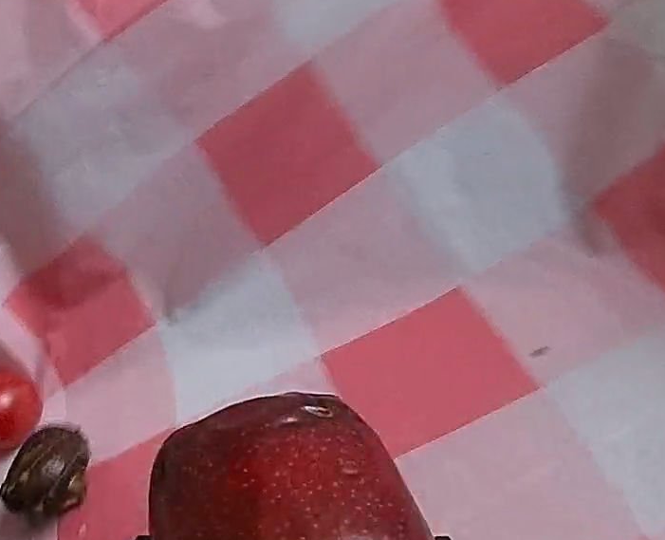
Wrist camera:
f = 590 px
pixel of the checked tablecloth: <620, 270>
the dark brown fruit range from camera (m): 0.169
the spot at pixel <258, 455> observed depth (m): 0.089
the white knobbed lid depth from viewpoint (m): white knobbed lid not found
